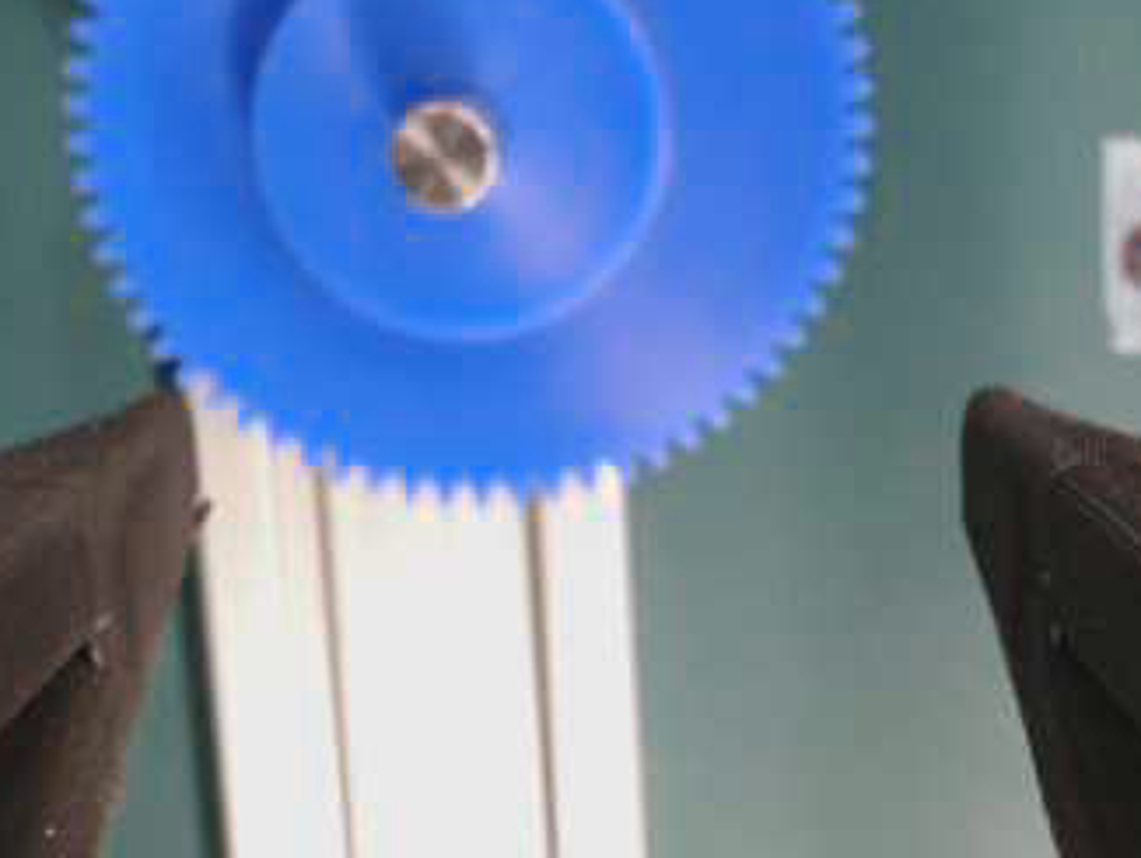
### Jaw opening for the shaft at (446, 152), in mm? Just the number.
12

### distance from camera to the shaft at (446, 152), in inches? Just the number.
9.9

